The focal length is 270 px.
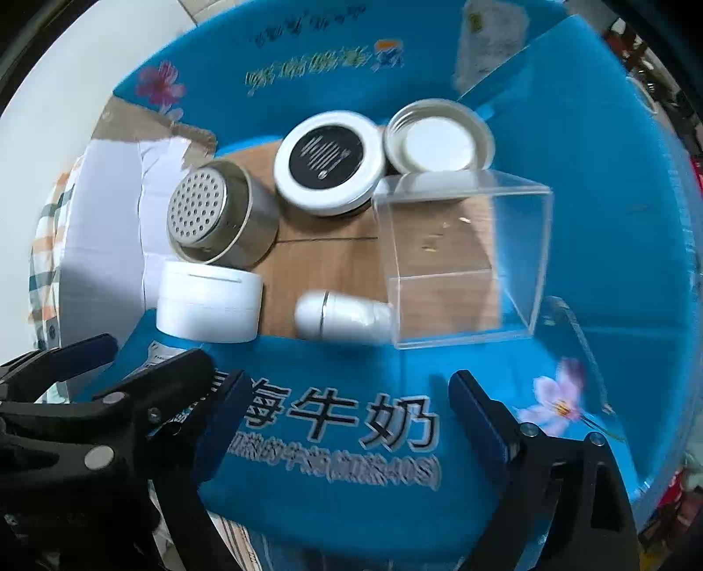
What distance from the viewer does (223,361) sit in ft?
0.515

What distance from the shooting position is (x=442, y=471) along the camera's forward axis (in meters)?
0.084

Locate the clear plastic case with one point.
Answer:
[466, 264]

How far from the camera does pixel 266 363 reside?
0.156m

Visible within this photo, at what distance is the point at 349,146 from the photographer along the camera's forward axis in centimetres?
14.6

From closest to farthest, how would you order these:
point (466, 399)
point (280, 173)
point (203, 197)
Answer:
point (466, 399), point (203, 197), point (280, 173)

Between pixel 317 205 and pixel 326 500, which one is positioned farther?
pixel 317 205

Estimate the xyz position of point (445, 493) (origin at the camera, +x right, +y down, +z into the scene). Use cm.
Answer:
(3.5, 7.2, 7.4)

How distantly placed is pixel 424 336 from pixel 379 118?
0.153 metres

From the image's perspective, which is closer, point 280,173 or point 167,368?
point 167,368

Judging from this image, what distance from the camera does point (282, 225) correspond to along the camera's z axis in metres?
0.181

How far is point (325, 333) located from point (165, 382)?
0.282ft

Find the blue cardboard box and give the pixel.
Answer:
(615,246)

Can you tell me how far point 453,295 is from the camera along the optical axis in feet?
0.504

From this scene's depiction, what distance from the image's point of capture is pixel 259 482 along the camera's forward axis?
8.4 centimetres

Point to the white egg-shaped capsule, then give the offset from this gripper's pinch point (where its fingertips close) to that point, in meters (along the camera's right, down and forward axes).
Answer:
[343, 316], offset (-0.004, -0.026, 0.008)

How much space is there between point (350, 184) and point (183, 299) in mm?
112

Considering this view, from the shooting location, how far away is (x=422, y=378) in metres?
0.133

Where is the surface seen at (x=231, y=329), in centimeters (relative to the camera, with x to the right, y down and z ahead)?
(-6.3, 1.8, 13.5)

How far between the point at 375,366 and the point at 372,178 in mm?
107
